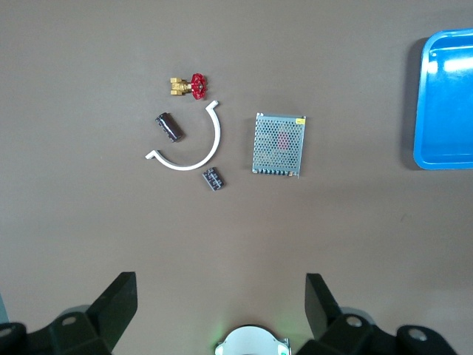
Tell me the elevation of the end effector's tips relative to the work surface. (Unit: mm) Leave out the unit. 488
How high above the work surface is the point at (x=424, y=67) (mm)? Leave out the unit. 35
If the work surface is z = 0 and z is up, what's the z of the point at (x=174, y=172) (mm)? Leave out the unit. 0
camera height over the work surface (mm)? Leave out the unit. 634
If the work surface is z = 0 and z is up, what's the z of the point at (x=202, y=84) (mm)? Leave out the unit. 26
